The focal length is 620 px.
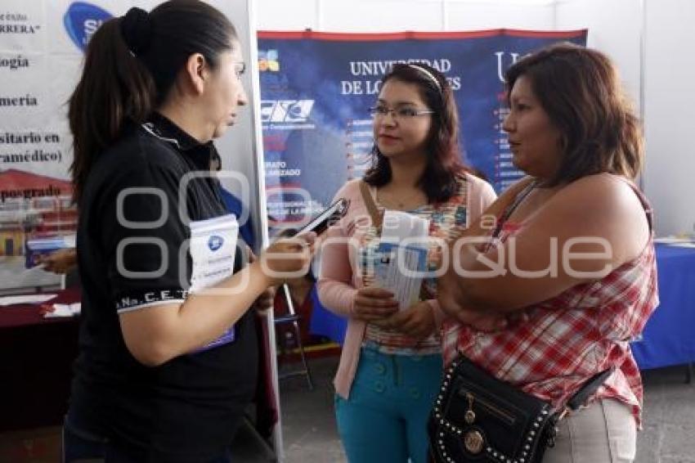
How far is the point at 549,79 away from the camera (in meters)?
1.07

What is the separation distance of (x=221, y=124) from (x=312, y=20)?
3308mm

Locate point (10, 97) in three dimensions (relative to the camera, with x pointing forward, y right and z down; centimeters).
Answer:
(253, -138, -55)

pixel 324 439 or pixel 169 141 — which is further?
pixel 324 439

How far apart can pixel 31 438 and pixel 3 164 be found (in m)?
1.19

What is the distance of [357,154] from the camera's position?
407 centimetres

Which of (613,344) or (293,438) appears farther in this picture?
(293,438)

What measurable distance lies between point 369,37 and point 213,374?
344 cm

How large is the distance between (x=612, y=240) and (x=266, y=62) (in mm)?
3219

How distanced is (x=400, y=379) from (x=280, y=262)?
0.52 meters

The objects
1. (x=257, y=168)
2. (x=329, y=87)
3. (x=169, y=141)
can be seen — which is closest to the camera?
(x=169, y=141)

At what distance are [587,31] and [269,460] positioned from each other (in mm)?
3929

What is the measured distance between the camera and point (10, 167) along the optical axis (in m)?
2.59

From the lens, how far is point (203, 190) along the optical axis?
1001mm

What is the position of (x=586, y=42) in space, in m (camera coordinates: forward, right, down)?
(4.80, 1.86, -1.47)

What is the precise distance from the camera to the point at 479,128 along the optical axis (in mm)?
4387

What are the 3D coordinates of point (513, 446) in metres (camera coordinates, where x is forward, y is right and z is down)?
(1.03, 0.28, 0.36)

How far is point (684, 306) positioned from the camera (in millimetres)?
3471

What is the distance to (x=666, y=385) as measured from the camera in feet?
12.1

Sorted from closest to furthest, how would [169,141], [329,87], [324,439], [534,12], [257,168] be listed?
[169,141]
[257,168]
[324,439]
[329,87]
[534,12]

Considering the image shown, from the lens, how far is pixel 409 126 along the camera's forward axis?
1.59 m

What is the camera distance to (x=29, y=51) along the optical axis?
2.51 metres

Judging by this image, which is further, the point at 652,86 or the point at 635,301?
the point at 652,86
